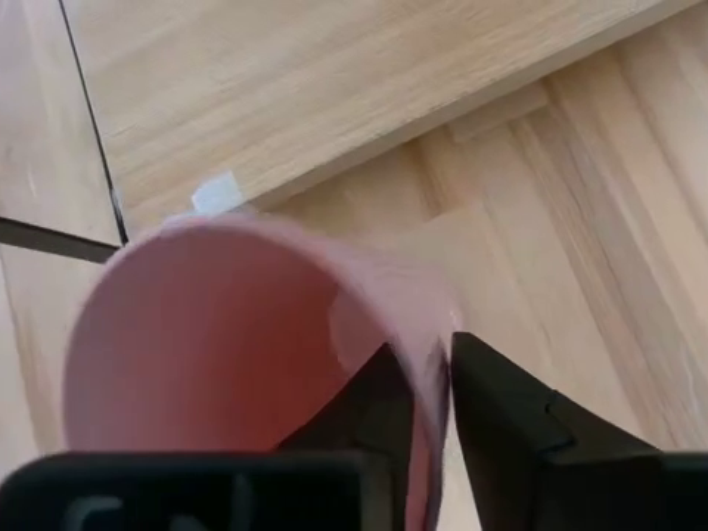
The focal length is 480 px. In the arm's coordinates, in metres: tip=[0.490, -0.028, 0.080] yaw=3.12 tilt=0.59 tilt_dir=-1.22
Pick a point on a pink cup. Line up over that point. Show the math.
Pink cup: pixel (205, 362)
Spot straight below the gripper: (470, 355)
Error right in the picture ~ -0.070 m
Error up in the picture ~ -0.004 m
Picture right, in the arm's axes = (cos(yaw), sin(yaw)) = (cos(3.12), sin(3.12)) = (-1.000, 0.022)
Picture up, in the arm's axes = (-sin(yaw), cos(yaw)) = (-0.022, -1.000)
Move = error right * picture right + error up * picture up = -0.070 * (-1.000, 0.022) + (-0.004) * (-0.022, -1.000) = (0.070, 0.002) m
Goal = tip + move = (0.490, -0.028) + (0.070, 0.002) = (0.560, -0.026) m
Distance to move = sqrt(0.070**2 + 0.002**2) = 0.070 m
Lined up to begin with (within 0.02 m)? 0.070 >= 0.02, so no
